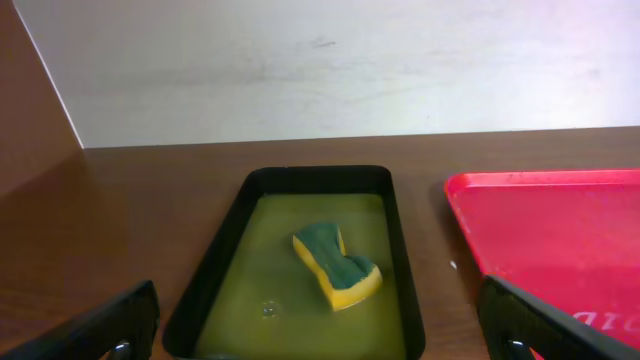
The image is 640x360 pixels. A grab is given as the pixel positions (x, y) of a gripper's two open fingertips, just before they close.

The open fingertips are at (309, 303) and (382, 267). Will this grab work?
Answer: Yes

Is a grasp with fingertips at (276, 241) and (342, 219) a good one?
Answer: No

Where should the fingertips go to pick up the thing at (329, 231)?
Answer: [[291, 279], [368, 255]]

